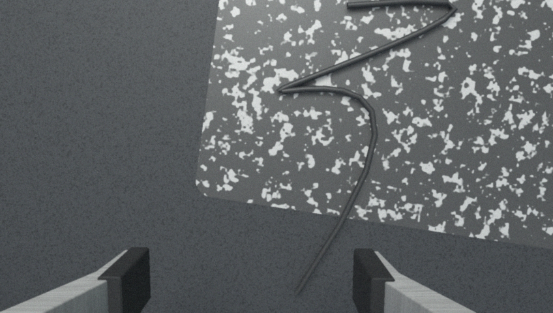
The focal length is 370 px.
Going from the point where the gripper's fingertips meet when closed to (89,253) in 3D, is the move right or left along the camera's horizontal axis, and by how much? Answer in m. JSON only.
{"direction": "left", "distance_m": 0.130}

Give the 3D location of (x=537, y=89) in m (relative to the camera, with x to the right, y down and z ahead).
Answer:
(0.183, -0.048, 0.259)

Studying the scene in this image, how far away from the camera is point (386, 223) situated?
0.27 m

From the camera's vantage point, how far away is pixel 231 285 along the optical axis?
27.7 centimetres

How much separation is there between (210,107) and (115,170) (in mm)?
85

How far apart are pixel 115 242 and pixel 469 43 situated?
294 mm

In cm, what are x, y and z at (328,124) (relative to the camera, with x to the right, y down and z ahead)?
(3.7, -2.3, 26.5)

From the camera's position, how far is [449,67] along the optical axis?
259 millimetres

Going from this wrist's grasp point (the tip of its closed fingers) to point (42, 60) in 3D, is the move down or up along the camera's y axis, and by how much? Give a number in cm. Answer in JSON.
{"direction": "up", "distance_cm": 12.2}

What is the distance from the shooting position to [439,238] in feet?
0.89

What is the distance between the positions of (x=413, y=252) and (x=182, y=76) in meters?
0.21

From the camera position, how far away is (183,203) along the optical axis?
0.27 meters

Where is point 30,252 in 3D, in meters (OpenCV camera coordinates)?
(-0.185, 0.072, 0.278)

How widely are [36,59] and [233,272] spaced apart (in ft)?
0.69

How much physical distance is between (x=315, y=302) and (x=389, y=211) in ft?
0.29

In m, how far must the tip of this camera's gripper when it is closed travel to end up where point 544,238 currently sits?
0.23

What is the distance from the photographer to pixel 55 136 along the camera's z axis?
27.0 cm

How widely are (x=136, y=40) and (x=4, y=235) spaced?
178mm

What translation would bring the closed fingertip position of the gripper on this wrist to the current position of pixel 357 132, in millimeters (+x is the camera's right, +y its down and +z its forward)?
(69, -70, 100)

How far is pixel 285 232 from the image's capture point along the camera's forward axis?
27.3cm

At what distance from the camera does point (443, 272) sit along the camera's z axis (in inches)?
10.73

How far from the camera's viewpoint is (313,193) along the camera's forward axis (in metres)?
0.27
